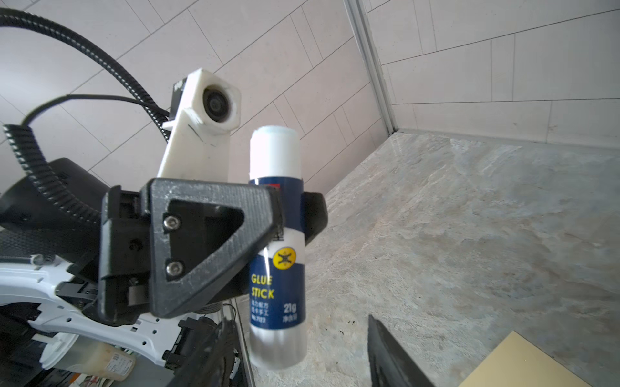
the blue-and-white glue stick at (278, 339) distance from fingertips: 1.3 centimetres.
